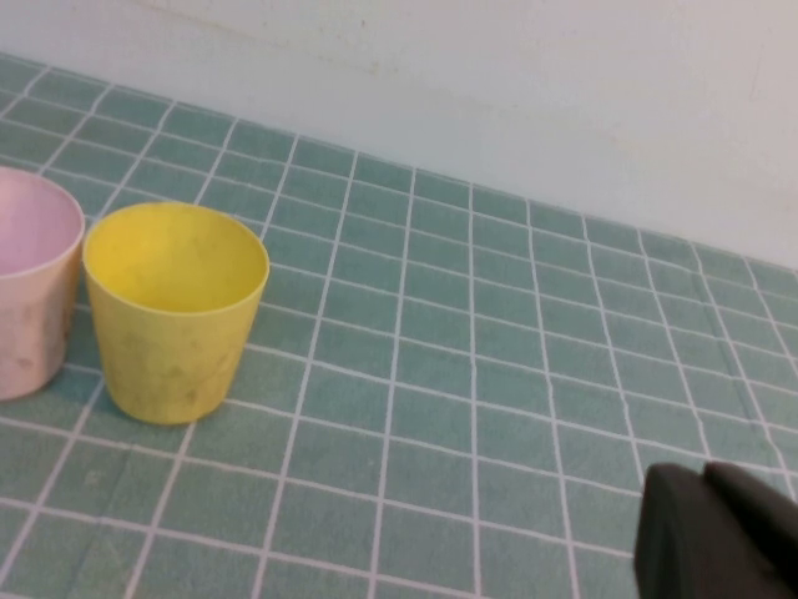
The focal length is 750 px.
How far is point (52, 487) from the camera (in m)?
0.311
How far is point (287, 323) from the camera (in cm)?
41.2
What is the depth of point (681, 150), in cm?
54.9
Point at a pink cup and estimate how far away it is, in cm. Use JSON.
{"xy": [31, 301], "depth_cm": 30.3}
